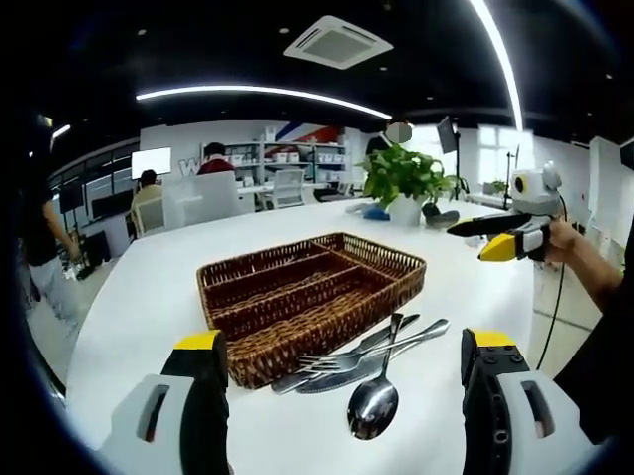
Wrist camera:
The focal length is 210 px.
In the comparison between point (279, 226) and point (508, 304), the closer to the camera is point (508, 304).
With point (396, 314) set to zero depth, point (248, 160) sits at 363 cm.
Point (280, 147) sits 412 cm from the camera.
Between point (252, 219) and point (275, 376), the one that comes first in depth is point (275, 376).
